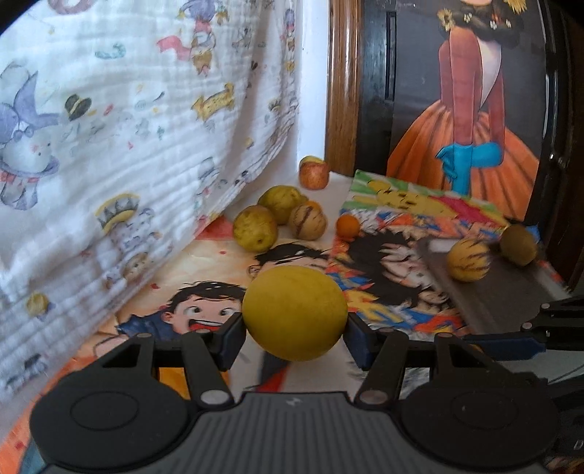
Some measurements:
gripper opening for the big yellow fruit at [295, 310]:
5.3 cm
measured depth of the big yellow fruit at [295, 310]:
12.3 cm
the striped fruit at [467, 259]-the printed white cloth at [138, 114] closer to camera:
the printed white cloth
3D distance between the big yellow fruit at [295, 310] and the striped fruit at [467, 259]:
22.5 cm
